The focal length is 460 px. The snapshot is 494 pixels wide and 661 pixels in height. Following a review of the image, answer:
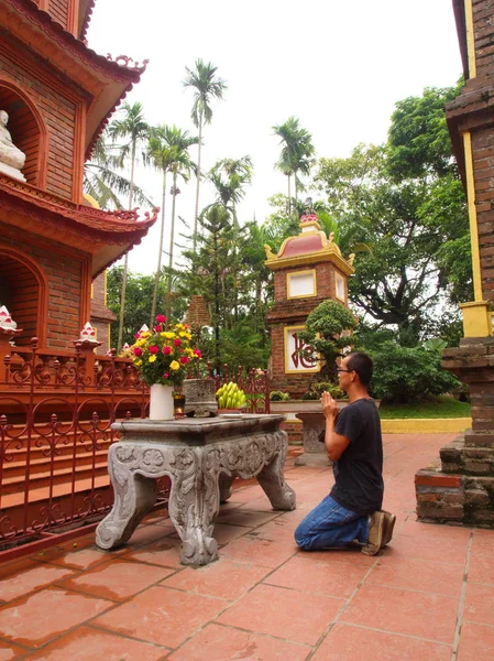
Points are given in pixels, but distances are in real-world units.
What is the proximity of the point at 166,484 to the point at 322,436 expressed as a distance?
87.3 inches

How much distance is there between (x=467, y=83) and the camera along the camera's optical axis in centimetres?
446

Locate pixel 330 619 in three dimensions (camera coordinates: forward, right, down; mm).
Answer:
(2074, 377, 1302)

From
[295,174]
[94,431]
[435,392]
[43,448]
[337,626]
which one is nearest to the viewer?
[337,626]

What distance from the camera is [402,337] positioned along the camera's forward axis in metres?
19.1

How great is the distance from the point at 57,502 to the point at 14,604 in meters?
1.50

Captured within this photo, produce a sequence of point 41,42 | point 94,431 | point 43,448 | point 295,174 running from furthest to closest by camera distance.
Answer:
1. point 295,174
2. point 41,42
3. point 43,448
4. point 94,431

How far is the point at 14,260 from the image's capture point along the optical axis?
717 cm

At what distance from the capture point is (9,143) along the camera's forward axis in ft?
25.3

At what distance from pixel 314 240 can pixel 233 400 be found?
6.93 metres

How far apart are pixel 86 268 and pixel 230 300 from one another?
7.02m

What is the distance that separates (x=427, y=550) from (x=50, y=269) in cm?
680

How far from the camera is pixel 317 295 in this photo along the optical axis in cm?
1064

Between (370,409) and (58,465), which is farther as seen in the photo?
(58,465)

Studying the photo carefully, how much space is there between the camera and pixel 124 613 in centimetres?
217

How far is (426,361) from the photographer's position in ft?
47.1

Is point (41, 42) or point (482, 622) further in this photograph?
point (41, 42)

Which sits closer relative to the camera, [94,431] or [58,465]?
[94,431]

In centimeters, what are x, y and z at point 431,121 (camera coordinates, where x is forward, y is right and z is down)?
(1791, 719, -811)

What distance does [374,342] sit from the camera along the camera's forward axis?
16953 mm

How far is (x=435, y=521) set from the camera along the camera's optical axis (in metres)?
3.69

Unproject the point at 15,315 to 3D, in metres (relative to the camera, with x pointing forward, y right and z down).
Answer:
(7.56, -3.80, -0.24)

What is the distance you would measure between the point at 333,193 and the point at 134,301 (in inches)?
519
